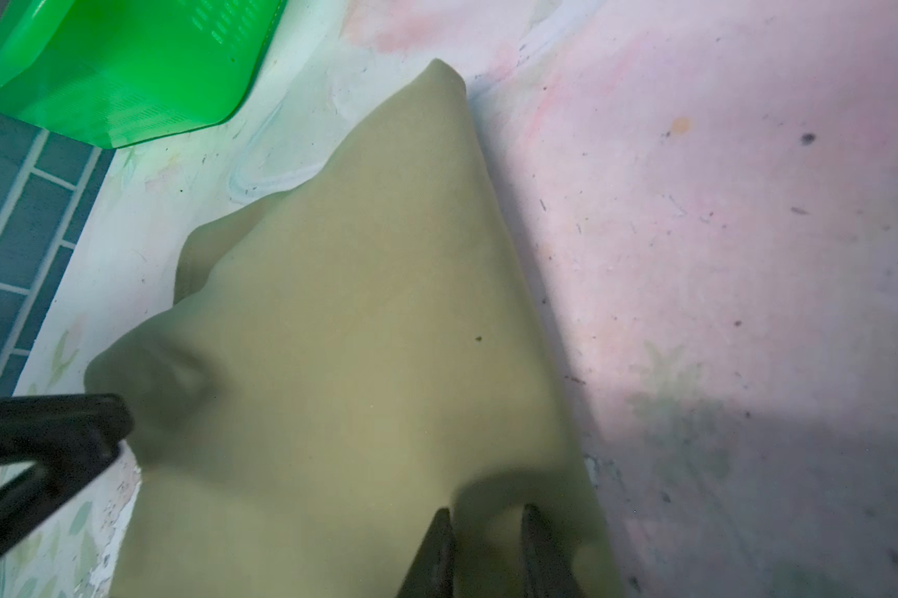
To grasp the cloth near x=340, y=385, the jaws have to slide left.
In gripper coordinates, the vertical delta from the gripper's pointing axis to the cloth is 1.2 cm up.
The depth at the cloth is 12.5 cm.
